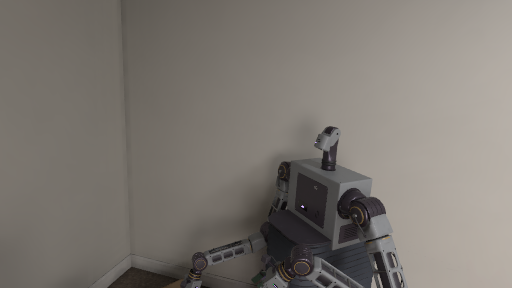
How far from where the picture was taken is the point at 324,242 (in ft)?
4.049

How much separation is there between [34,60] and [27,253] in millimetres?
945

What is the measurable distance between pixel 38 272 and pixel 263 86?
61.10 inches

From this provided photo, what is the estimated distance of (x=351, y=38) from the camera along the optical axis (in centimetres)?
157.1

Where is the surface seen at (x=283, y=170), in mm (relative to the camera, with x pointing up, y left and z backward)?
(-135, -141, -1555)

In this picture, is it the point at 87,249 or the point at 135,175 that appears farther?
the point at 135,175

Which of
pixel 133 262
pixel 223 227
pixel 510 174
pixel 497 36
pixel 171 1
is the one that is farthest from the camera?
pixel 133 262

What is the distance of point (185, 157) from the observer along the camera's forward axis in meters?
1.997

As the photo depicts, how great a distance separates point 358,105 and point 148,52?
1.316 m

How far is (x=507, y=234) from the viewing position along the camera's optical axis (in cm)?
154.6

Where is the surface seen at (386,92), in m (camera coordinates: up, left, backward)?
(0.267, -0.676, -1.575)

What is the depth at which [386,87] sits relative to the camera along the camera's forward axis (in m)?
1.570

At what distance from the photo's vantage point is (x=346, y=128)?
1.668 meters

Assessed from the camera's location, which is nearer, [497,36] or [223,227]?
[497,36]

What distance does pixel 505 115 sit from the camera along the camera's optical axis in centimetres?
144.7

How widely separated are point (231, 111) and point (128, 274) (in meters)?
1.440

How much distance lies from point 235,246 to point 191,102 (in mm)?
908

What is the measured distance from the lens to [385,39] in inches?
60.15

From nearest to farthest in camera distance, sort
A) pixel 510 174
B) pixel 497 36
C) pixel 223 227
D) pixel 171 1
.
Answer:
pixel 497 36 → pixel 510 174 → pixel 171 1 → pixel 223 227

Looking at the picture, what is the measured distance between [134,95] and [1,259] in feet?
3.652

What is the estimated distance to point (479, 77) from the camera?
1447mm

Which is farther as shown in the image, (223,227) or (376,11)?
(223,227)

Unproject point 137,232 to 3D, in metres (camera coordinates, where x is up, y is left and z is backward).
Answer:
(-0.652, 0.874, -2.242)
